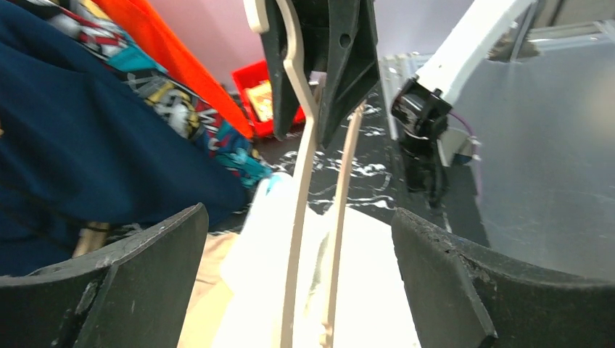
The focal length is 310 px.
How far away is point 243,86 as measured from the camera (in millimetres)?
749

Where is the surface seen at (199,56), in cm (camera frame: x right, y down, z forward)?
(-24.9, -29.2, 75.7)

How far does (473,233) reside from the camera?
49.8 centimetres

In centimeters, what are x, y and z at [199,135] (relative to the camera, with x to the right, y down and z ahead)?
(-17.0, -6.8, 51.8)

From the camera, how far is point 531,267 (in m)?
0.082

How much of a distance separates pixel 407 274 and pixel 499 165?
53.9cm

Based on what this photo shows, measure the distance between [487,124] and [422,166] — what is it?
17.6 cm

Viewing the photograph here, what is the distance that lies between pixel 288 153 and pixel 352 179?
0.150 metres

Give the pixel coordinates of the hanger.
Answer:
[298,239]

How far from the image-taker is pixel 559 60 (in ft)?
2.236

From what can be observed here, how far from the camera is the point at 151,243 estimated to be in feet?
0.320

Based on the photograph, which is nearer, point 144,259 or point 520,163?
point 144,259

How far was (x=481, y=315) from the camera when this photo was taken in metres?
0.075

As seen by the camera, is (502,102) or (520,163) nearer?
(520,163)

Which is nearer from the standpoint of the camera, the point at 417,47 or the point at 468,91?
the point at 468,91

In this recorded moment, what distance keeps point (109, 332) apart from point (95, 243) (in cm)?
62.3

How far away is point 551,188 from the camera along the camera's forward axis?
0.520 metres

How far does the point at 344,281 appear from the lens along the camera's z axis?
0.457 meters
